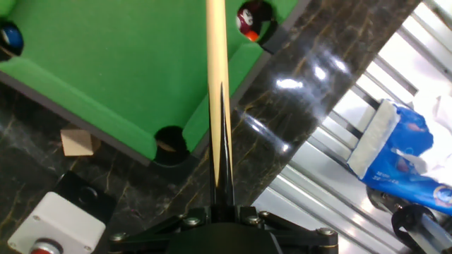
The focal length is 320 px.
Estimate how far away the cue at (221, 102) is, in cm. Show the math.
True size ≈ 1.0 cm
Edges: (209, 103), (228, 102)
Apparent size = √((228 − 209)² + (103 − 102)²) = 19 px
Distance from the camera = focal length × true size / apparent size = 320 × 1.0 / 19 = 16.8 cm
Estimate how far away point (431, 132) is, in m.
0.334
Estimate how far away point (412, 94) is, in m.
0.379
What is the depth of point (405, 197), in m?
0.386
